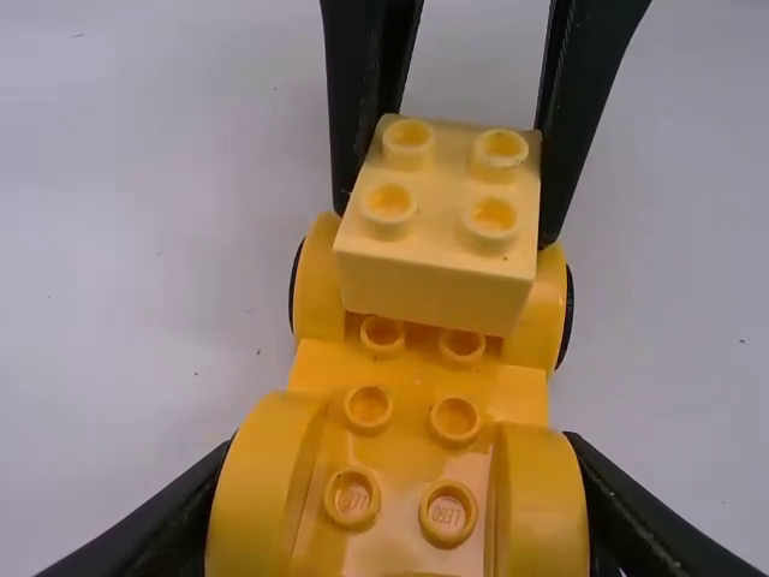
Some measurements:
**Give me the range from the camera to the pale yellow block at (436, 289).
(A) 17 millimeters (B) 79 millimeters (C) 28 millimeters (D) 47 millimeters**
B

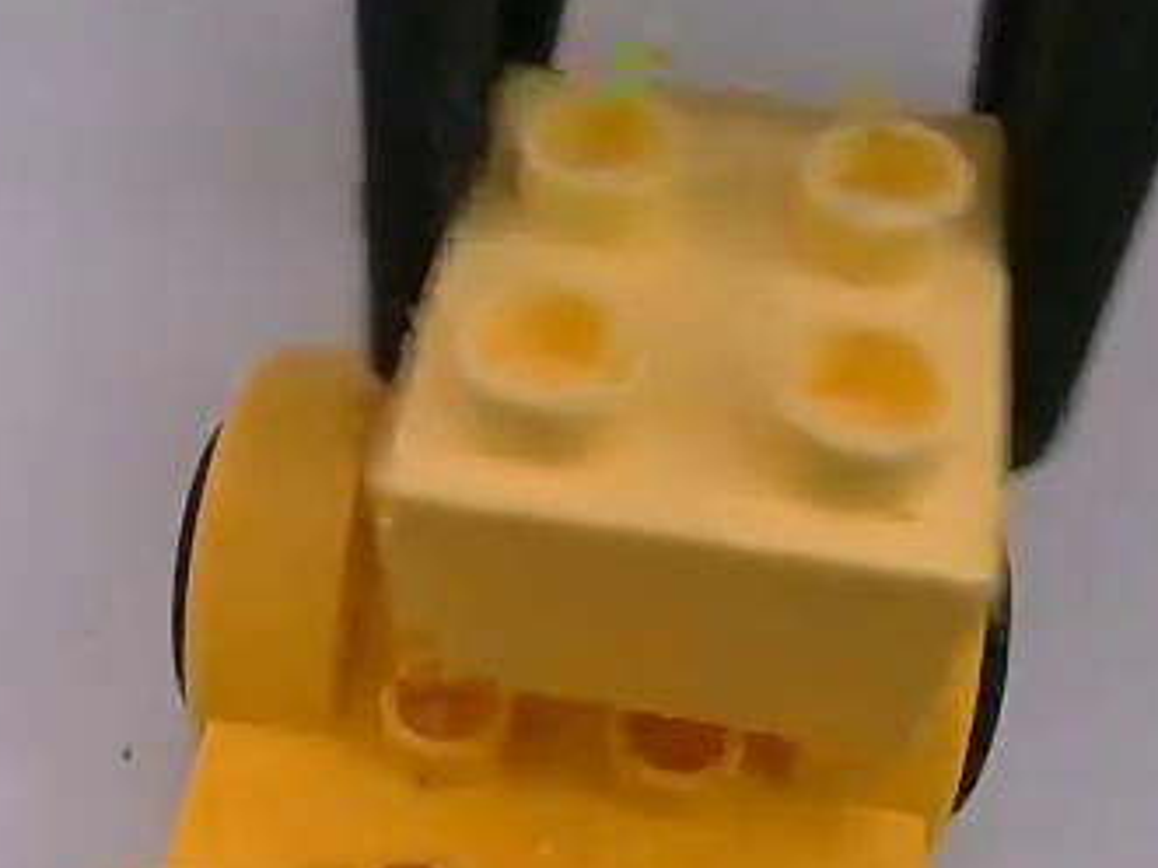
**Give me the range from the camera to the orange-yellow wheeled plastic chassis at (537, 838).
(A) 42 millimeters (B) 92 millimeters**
B

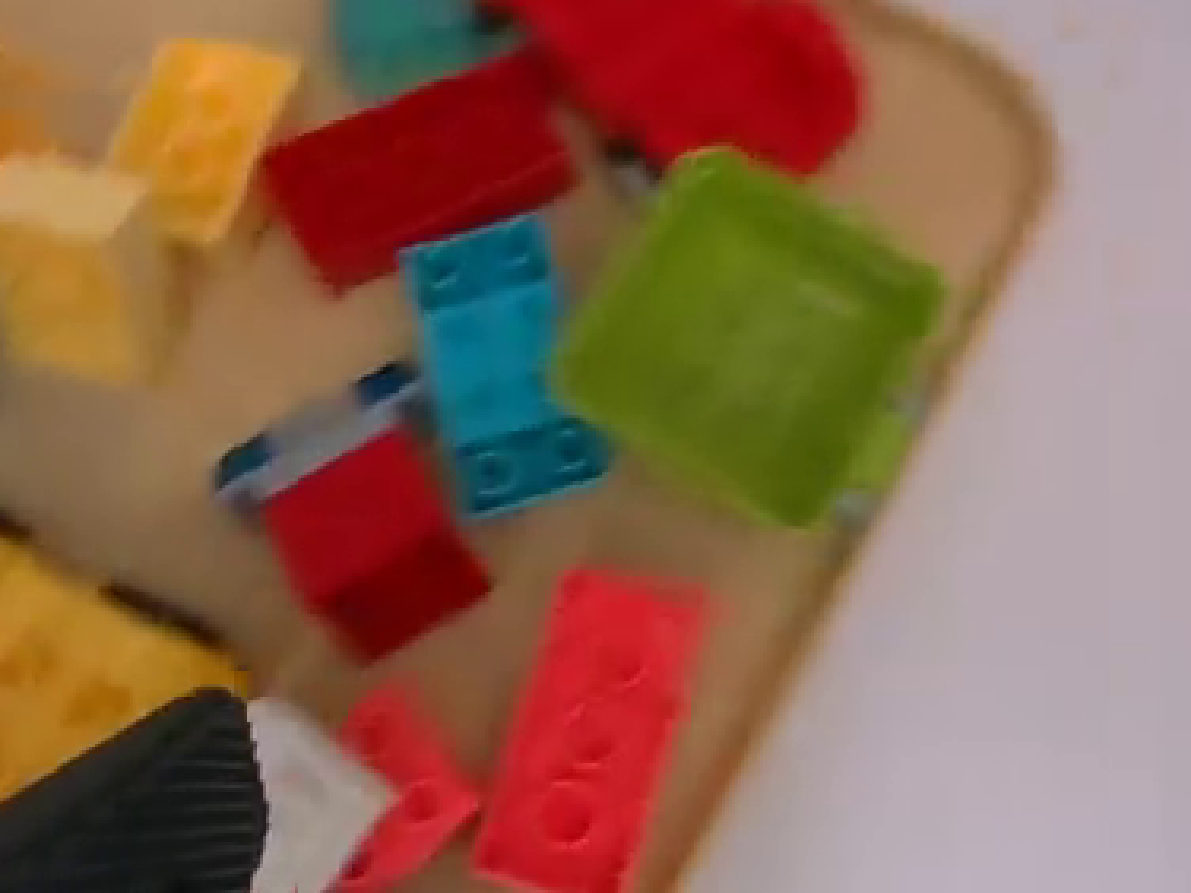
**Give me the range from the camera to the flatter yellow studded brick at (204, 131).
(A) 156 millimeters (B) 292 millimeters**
B

